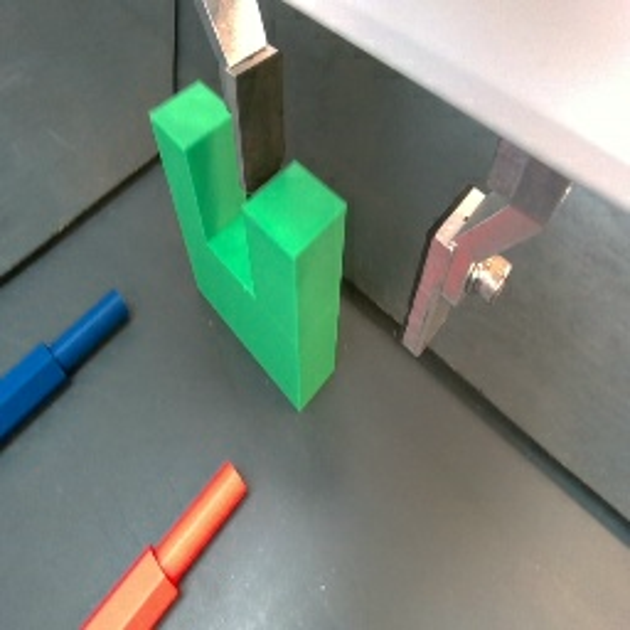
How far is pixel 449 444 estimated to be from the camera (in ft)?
0.704

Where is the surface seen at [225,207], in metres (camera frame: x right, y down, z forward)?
(-0.044, -0.044, 0.206)

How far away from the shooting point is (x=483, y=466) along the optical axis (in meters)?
0.209

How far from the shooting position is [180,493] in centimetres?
20.4

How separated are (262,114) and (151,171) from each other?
0.641 feet

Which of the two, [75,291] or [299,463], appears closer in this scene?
[299,463]

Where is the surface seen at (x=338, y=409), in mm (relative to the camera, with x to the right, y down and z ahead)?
(18, 40, 224)

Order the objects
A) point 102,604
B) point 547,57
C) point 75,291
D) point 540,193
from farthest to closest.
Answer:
1. point 75,291
2. point 102,604
3. point 540,193
4. point 547,57

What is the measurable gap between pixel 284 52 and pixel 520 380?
222 mm

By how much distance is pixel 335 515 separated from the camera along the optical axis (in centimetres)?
19.8

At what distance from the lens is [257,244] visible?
0.525 feet

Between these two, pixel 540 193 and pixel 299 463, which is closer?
pixel 540 193

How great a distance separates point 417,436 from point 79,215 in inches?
10.62

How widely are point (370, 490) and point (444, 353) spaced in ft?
0.244

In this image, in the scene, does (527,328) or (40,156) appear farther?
(40,156)

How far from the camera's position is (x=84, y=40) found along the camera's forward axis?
0.285 metres

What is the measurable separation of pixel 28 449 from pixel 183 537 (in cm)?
10.8

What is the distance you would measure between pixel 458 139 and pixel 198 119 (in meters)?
0.143

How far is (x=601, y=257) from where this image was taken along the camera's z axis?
18.9 centimetres

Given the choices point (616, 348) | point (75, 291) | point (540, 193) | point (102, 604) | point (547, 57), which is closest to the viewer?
point (547, 57)

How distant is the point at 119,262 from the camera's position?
0.275 m

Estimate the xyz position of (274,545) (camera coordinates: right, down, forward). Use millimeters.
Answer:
(-17, 86, 192)

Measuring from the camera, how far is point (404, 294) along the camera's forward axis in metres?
0.236
